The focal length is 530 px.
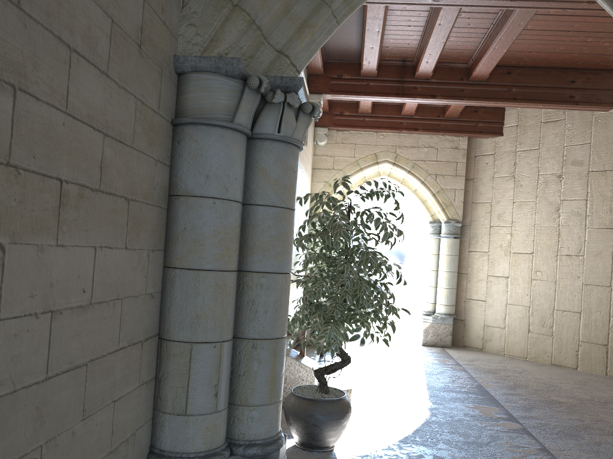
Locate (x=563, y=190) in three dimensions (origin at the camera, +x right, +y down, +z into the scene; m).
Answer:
(3.16, -0.79, 6.53)

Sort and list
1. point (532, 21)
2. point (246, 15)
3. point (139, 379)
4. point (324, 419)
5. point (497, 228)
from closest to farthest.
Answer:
point (139, 379) → point (246, 15) → point (324, 419) → point (532, 21) → point (497, 228)

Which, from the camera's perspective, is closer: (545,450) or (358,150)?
(545,450)

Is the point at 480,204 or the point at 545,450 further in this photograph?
the point at 480,204

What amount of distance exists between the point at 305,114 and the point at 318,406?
5.69ft

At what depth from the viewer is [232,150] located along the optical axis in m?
1.72

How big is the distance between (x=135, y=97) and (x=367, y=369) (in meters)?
4.50

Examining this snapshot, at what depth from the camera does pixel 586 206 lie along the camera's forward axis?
631 centimetres

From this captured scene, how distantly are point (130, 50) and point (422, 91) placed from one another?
194 inches

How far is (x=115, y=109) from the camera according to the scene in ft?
4.30

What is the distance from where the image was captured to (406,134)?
292 inches

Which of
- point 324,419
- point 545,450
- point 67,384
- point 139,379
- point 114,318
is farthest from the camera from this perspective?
point 545,450

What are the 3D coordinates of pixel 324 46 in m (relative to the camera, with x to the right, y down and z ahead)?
(0.19, -2.15, 5.50)

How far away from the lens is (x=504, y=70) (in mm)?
5729

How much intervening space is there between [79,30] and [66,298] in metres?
0.57

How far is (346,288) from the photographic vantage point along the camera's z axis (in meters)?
2.93

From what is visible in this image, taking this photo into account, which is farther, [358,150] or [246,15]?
[358,150]

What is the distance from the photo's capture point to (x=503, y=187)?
7.13 m

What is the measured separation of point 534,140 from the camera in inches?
269

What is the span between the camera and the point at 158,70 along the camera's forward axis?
5.18ft

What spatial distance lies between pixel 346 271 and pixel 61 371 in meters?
1.88

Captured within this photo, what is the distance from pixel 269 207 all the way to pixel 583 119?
591cm

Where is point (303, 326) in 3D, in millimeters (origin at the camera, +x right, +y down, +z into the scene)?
(-17, 450, 3287)
